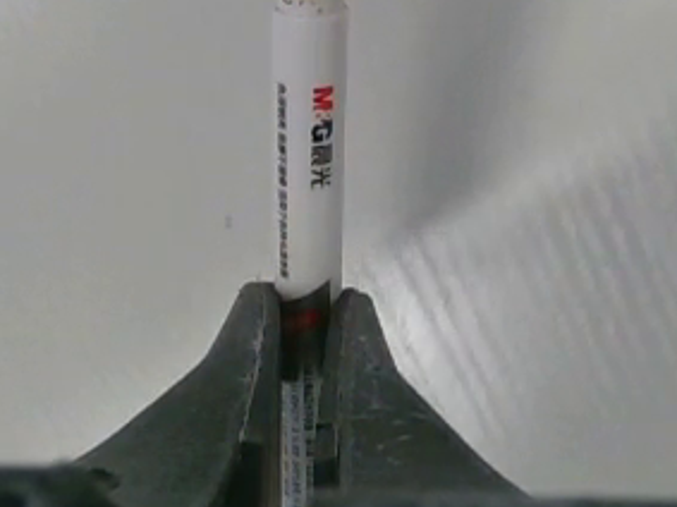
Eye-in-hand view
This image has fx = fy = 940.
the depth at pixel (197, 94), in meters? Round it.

~0.18 m

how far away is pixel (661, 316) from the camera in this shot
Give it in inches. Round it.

~8 in

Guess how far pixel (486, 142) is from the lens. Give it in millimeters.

~181 mm

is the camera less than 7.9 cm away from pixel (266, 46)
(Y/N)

N

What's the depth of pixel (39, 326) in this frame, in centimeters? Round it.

~20 cm

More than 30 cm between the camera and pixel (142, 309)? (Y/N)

N

